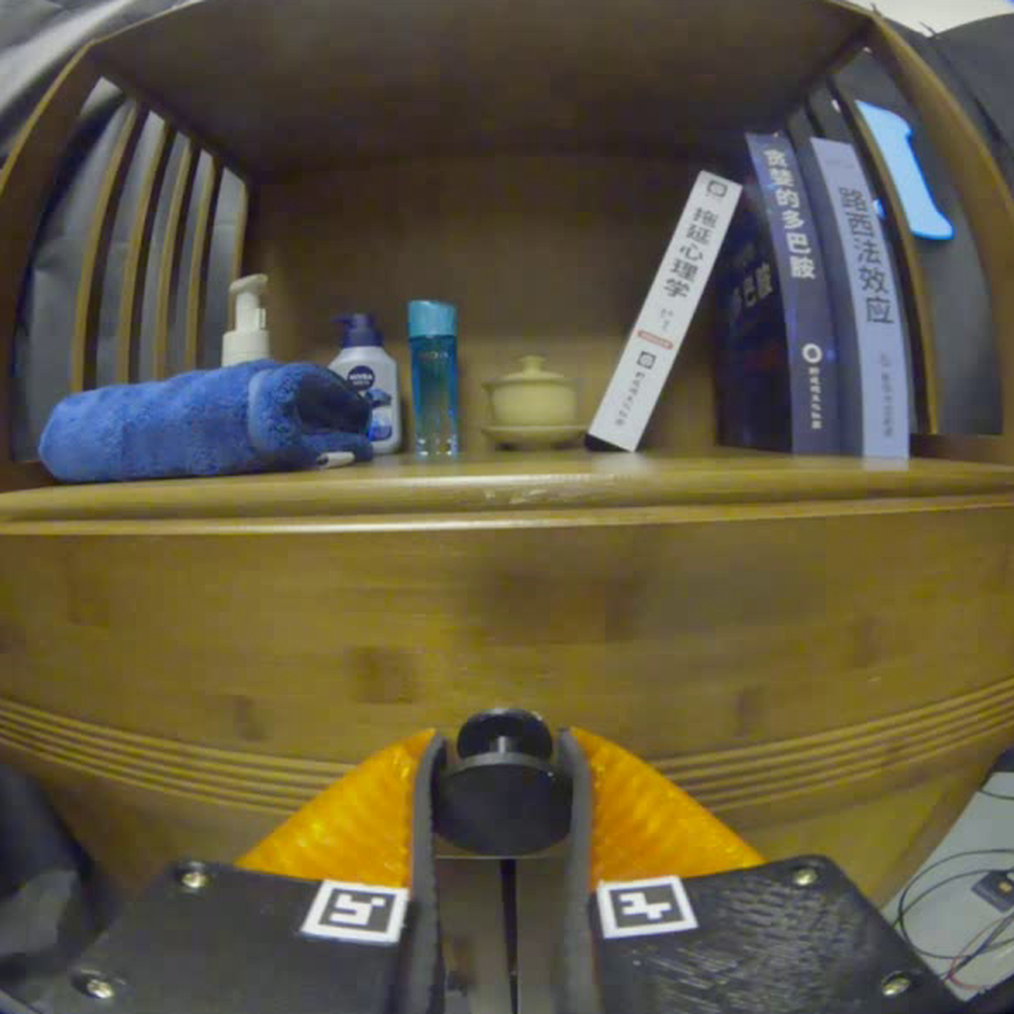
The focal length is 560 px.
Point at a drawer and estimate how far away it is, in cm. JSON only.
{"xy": [497, 638], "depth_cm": 16.6}
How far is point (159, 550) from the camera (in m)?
0.160
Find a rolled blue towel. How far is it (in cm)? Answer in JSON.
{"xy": [194, 421], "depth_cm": 22.9}
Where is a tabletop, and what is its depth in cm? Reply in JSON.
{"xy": [514, 483], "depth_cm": 17.5}
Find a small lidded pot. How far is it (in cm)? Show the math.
Location: (532, 399)
Endpoints: (488, 403), (576, 403)
Span in pixels = 576 - 488 = 88 px
True span ≈ 6.7 cm
Depth = focal length · true span / span in pixels = 560 · 6.7 / 88 = 42.6 cm
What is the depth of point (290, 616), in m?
0.164
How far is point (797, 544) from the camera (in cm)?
16.4
